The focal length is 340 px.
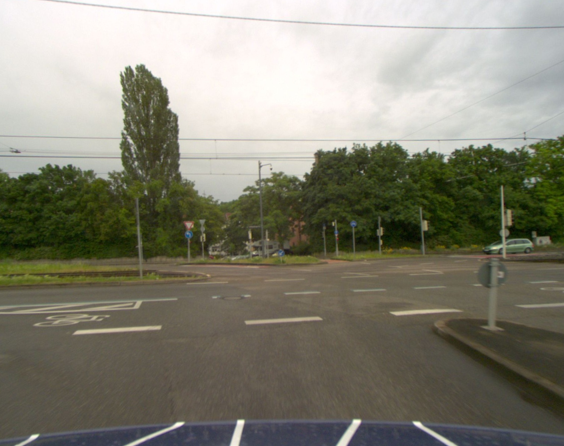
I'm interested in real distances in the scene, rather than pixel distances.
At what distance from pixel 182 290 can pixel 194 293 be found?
40.8 inches

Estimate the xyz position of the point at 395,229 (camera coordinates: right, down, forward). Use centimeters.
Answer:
(1319, 97, 4324)

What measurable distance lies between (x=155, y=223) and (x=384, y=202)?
2605 cm

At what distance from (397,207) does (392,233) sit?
452cm

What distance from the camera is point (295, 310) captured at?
7.98m

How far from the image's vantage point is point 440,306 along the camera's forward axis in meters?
8.87

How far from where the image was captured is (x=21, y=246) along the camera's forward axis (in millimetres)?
32023

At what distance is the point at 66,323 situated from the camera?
21.6 feet

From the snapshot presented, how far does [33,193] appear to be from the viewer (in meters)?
31.4

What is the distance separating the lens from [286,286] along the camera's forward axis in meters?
12.5

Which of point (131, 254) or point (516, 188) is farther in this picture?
point (516, 188)

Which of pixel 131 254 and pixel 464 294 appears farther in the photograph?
pixel 131 254

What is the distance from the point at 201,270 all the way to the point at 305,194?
89.2 feet

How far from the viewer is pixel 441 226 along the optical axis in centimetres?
4321

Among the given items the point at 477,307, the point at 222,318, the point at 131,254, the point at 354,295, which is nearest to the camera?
the point at 222,318

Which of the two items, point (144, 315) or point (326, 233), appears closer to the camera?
point (144, 315)

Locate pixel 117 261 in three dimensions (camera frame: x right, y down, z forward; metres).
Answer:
(-17.51, 4.04, 34.09)

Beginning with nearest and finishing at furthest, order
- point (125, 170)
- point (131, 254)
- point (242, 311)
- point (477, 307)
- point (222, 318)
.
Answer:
point (222, 318), point (242, 311), point (477, 307), point (131, 254), point (125, 170)

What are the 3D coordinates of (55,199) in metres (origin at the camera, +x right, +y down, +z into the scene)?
(-22.67, -2.37, 31.92)

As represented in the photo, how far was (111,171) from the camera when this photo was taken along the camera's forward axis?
116ft

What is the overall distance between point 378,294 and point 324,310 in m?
3.08

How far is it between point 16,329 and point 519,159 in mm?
56020

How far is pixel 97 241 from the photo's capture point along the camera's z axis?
1311 inches
